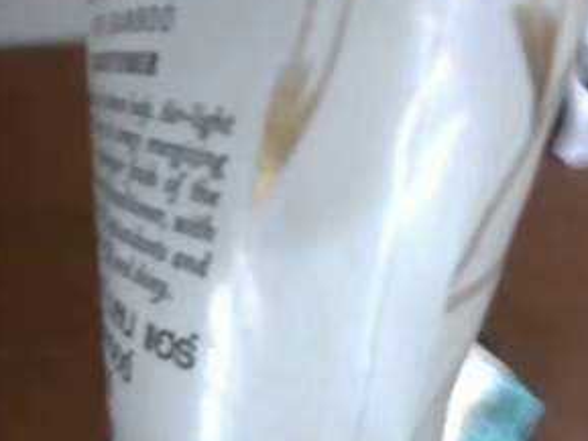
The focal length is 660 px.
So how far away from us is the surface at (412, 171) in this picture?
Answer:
7.1 cm
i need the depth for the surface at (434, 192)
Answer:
7.2 cm
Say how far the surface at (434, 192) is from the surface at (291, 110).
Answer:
1.8 cm
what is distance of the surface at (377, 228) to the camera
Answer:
7.1 cm
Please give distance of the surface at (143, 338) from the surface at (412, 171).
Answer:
3.6 cm
